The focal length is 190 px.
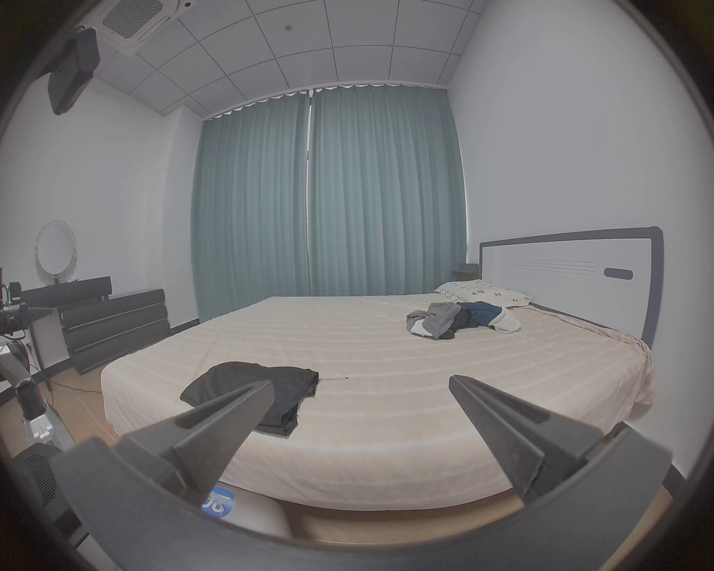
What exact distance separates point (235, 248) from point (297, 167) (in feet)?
3.830

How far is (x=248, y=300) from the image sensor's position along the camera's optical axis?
2.107 metres

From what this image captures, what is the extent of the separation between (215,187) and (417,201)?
2.427 meters

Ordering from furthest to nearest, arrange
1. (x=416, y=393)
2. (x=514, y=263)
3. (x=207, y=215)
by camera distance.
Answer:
(x=207, y=215)
(x=514, y=263)
(x=416, y=393)

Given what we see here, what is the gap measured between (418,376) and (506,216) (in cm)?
147.0

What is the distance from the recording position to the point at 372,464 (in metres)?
0.251

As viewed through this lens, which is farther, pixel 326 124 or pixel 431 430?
pixel 326 124

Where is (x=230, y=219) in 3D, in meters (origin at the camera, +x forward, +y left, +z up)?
(1.973, 1.491, 0.781)

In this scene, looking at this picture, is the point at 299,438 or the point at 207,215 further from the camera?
the point at 207,215

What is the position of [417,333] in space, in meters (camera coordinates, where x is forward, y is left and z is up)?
(0.744, -0.246, -0.191)

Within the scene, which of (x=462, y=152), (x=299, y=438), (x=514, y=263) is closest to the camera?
(x=299, y=438)

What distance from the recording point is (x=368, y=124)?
5.787 ft

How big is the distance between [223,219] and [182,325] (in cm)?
140.6

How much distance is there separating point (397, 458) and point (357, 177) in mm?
2136

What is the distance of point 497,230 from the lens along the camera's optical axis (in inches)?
53.13

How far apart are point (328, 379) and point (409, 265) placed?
1670mm

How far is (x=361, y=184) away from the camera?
1859mm

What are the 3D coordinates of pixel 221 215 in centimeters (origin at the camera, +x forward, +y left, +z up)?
(196.8, 163.9, 85.8)

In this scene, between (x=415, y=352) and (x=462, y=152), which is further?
(x=462, y=152)

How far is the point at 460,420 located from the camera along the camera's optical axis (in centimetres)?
30.2

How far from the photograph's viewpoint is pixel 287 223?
1.955 meters

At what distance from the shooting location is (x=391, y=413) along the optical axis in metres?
0.350

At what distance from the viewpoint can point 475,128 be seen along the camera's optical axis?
135.4 centimetres
